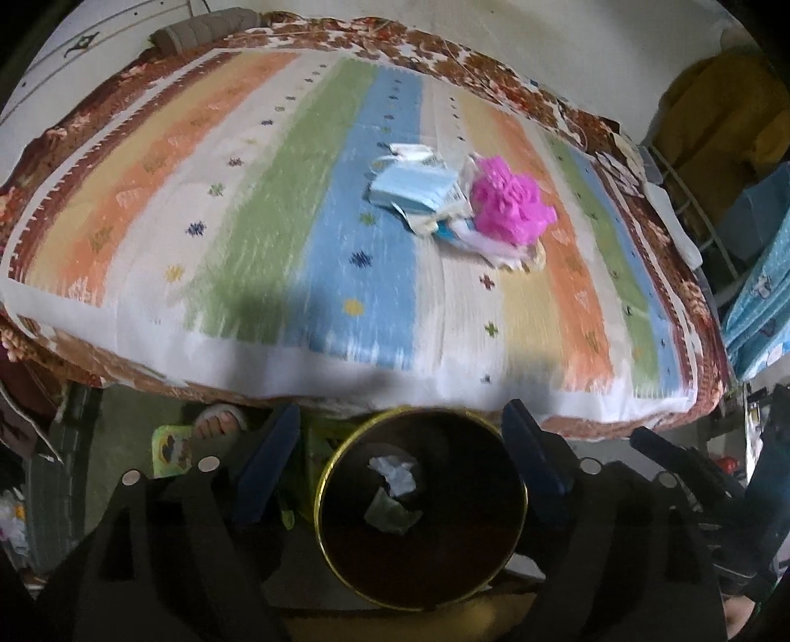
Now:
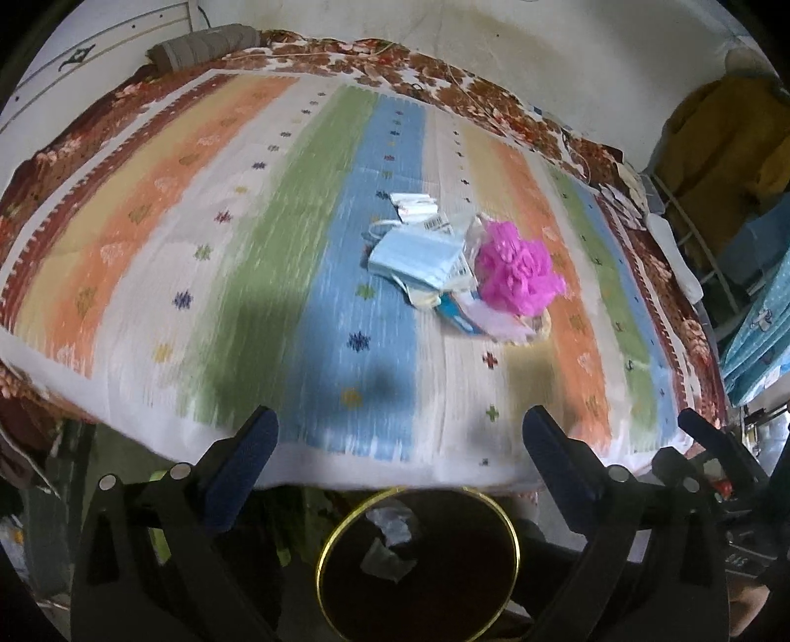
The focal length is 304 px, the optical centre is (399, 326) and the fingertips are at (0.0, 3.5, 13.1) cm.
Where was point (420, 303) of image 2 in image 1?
[419, 229]
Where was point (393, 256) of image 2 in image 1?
[392, 183]
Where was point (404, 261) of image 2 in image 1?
[402, 187]
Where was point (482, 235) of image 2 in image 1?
[475, 172]
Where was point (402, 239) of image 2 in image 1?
[400, 172]
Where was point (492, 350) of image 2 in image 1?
[488, 274]
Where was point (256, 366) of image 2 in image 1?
[263, 281]
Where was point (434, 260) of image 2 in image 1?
[430, 186]
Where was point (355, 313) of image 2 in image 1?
[357, 236]
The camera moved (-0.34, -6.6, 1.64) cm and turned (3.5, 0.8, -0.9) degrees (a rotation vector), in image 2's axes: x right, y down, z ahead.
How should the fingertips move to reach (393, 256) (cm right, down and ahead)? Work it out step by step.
Same point in image 1: (392, 183)
Lens distortion: too large to triangulate
Depth by eye ≈ 29.9 cm
Right of the camera ≈ -0.6 cm
Down from the camera ≈ -7.1 cm
From the fingertips = (right, down, depth) − fingertips = (-0.6, -7.1, 29.9) − (0.0, 3.5, 13.1) = (-0.6, -10.6, 16.8) cm
Between the fingers? no
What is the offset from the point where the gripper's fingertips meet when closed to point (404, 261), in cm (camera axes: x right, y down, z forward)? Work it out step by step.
Same point in image 1: (402, 187)
Lens distortion: too large to triangulate
Depth by eye ≈ 29.5 cm
Right of the camera ≈ 0.5 cm
Down from the camera ≈ -6.5 cm
From the fingertips = (right, down, depth) − fingertips = (0.5, -6.5, 29.5) − (0.0, 3.5, 13.1) = (0.5, -10.0, 16.4) cm
Between the fingers? no
